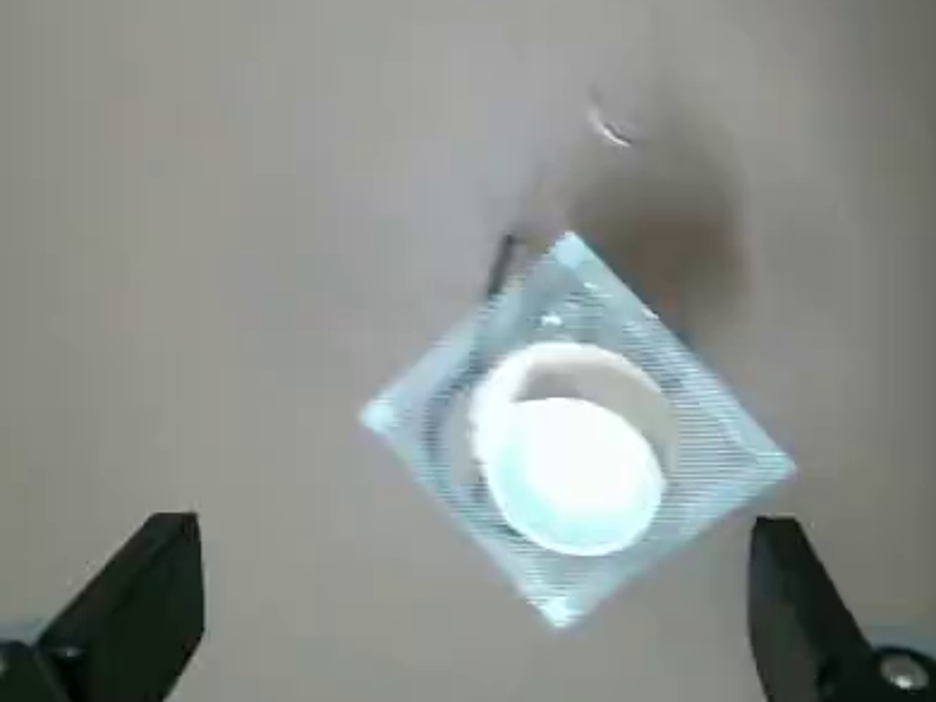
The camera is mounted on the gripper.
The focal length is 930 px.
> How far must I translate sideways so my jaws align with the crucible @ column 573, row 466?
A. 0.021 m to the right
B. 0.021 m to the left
A
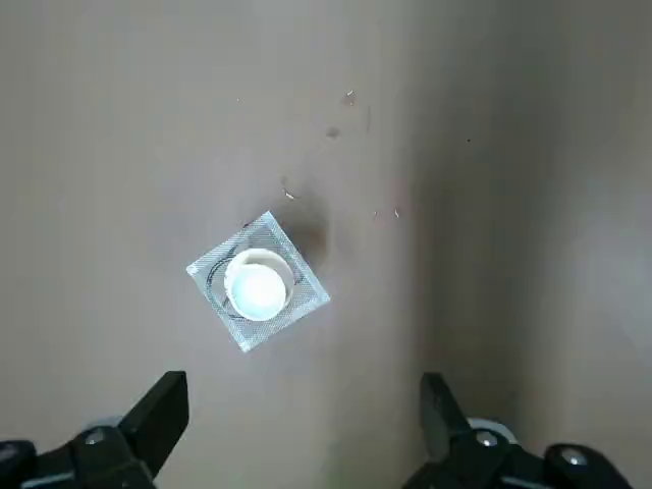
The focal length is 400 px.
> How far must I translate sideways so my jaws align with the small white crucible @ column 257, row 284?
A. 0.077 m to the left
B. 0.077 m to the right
A
